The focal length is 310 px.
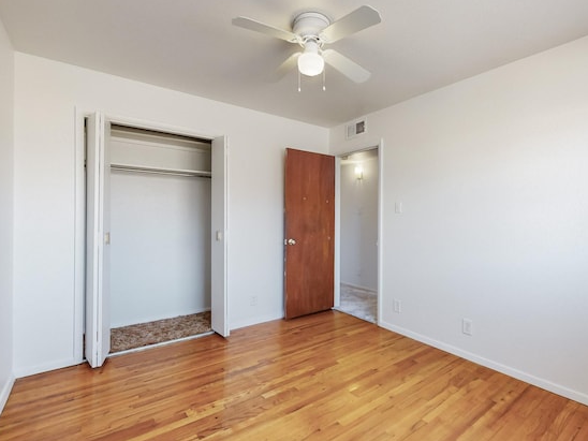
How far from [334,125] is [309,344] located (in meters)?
2.75

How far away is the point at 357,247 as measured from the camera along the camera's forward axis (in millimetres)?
5517

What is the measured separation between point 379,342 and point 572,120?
241cm

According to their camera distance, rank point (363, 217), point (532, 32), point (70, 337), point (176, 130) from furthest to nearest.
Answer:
point (363, 217) → point (176, 130) → point (70, 337) → point (532, 32)

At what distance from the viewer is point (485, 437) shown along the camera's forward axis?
1.78 meters

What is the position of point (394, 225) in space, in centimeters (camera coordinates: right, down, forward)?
(110, 6, 339)

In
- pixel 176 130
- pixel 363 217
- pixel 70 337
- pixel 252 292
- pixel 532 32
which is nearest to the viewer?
pixel 532 32

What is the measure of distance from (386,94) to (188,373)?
3107 mm

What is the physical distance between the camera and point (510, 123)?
247cm

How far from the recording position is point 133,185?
11.9 feet

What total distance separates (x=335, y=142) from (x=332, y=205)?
861mm

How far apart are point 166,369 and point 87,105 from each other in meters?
2.31

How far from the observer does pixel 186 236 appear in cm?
398

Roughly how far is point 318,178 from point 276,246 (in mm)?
1014

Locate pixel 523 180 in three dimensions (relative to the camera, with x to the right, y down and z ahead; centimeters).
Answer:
(179, -31, 240)

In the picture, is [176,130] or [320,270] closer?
[176,130]

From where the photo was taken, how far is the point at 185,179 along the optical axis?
12.9 ft

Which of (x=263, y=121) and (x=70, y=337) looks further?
(x=263, y=121)

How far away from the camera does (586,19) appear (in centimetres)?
189

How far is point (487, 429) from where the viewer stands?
185cm

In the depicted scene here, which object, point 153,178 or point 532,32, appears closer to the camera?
point 532,32

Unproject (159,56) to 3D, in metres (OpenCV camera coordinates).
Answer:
(-1.04, -1.27, 2.44)

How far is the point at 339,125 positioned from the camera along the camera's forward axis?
413 centimetres
